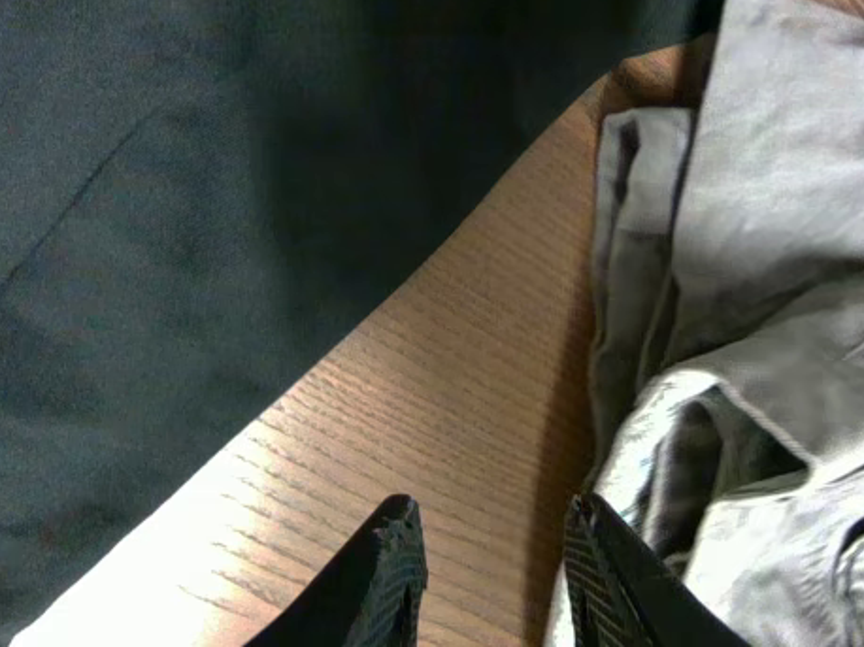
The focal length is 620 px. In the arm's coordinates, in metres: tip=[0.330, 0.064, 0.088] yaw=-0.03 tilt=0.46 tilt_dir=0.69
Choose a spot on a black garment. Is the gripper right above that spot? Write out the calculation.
Black garment: pixel (199, 144)
Going straight down, the gripper lands at: (376, 371)
Gap right in the image ≈ -0.045 m
Gap up in the image ≈ 0.065 m
Image right, in the arm's axes = (cos(yaw), sin(yaw)) = (cos(-0.03), sin(-0.03)) = (1.000, -0.030)
Image up, in the arm's axes = (-sin(yaw), cos(yaw)) = (0.030, 1.000)
Move = gap right × image right + gap up × image up = -0.045 × (1.000, -0.030) + 0.065 × (0.030, 1.000) = (-0.043, 0.066) m
Goal = tip + move = (0.330, 0.064) + (-0.043, 0.066) = (0.287, 0.130) m
Distance to move = √((-0.043)² + 0.066²) = 0.079 m
Lined up (within 0.02 m)? 0.079 ≥ 0.02, so no
